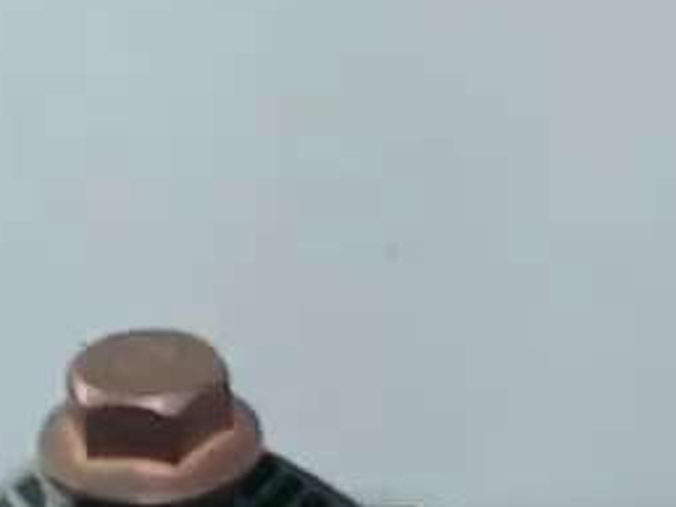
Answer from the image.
The surface at x=532, y=271 — depth? [centimeters] Answer: 53.5 cm, roughly.
What's the depth to the surface at x=177, y=216? [centimeters] Answer: The depth is 49.0 cm.
Camera-to-surface at x=177, y=203 range? [centimeters] Answer: 48.8 cm from the camera.
the depth at the surface at x=487, y=242? [centimeters] Answer: Roughly 52.5 cm.
Could you check if the surface at x=387, y=242 is closer to the camera than 100 cm? Write 1 for yes and 0 for no. Answer: 1
